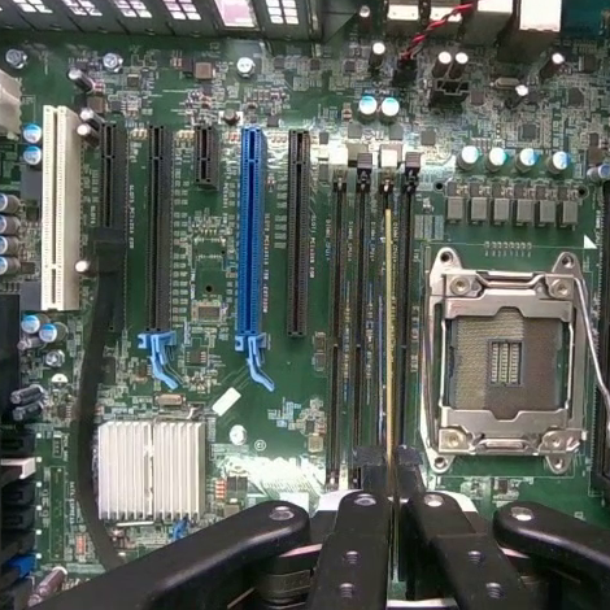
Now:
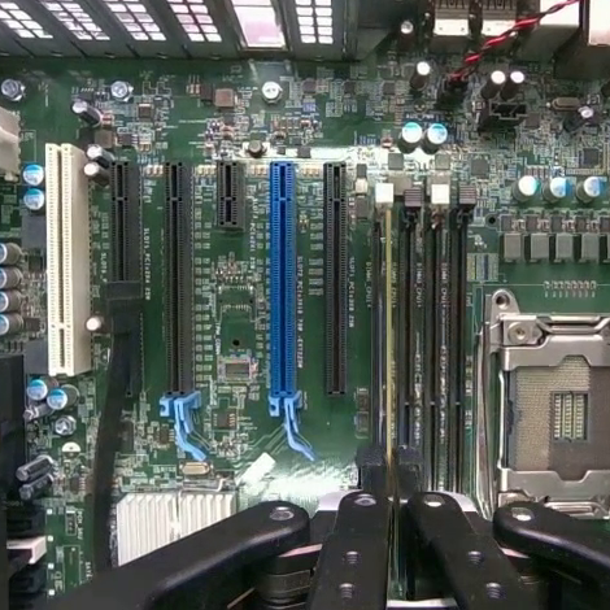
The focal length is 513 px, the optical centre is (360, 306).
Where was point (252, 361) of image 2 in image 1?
[222, 305]
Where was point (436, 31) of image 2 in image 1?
[390, 16]
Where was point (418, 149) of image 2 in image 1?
[375, 121]
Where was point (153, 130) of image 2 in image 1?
[140, 98]
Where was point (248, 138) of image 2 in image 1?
[224, 107]
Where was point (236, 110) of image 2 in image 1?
[214, 82]
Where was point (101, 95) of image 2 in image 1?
[95, 65]
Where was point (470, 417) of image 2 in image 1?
[416, 361]
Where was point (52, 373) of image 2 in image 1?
[44, 308]
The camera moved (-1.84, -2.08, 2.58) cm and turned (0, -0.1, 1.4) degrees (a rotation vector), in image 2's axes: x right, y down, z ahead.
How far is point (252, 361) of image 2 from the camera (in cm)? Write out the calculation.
Match in image 1: (222, 305)
Lens distortion: small
With the camera's turn undone = (222, 305) rotated by (0, 0.1, -1.4) degrees = (223, 308)
Shift in y = 308 − 361 = -53 px
Pixels from centre = 308 − 306 = 2 px
Depth = (focal length × move down − pixels from centre × move ahead) / shift = (513 × (-2.08) − 2 × 2.58) / (-53) = (-1067.04 − 5.16) / (-53) = -1072.2 / (-53) = 20.2 cm
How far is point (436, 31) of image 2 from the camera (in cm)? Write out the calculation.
Match in image 1: (390, 16)
Lens distortion: small
With the camera's turn undone = (390, 16) rotated by (0, 0.1, -1.4) degrees = (384, 15)
Shift in x = 384 − 436 = -52 px
Pixels from centre = 384 − 360 = 24 px
Depth = (focal length × move right − pixels from centre × move ahead) / shift = (513 × (-1.84) − 24 × 2.58) / (-52) = (-943.92 − 61.92) / (-52) = -1005.84 / (-52) = 19.3 cm
